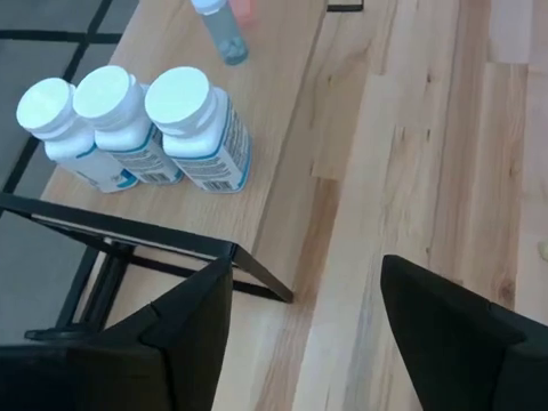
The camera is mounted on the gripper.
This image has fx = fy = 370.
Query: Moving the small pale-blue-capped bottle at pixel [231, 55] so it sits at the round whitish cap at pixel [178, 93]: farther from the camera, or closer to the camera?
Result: closer
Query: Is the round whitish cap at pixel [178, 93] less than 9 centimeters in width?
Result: yep
